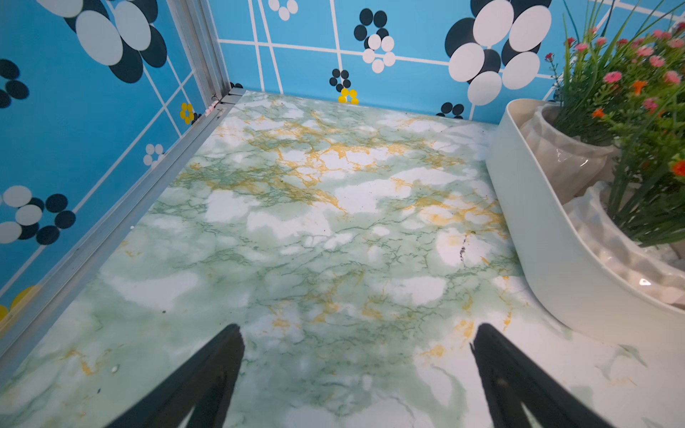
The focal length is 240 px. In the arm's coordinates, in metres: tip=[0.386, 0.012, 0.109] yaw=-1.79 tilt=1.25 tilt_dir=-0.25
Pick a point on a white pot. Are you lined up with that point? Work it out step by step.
White pot: pixel (572, 161)
Where the gripper would land if lowered straight down: (340, 386)
Gap right in the image ~ 0.230 m
Gap up in the image ~ 0.171 m
Image right, in the arm's axes = (cos(yaw), sin(yaw)) = (cos(-1.79), sin(-1.79)) = (-0.217, -0.976)
Image up, in the arm's axes = (-sin(yaw), cos(yaw)) = (0.976, -0.217)
Move = gap right * image right + gap up * image up = 0.230 * (-0.217, -0.976) + 0.171 * (0.976, -0.217) = (0.117, -0.262) m
Goal = tip + move = (0.386, 0.012) + (0.117, -0.262) = (0.503, -0.250) m
Length of the move = sqrt(0.117**2 + (-0.262)**2) = 0.287 m
Lined up (within 0.02 m)? 0.287 >= 0.02, so no
